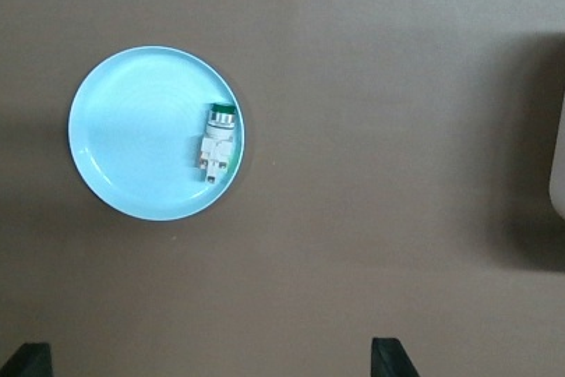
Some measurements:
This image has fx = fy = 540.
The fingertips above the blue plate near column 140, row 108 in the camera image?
no
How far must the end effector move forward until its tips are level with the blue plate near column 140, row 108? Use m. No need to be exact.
approx. 0.42 meters
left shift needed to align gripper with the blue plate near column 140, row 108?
yes
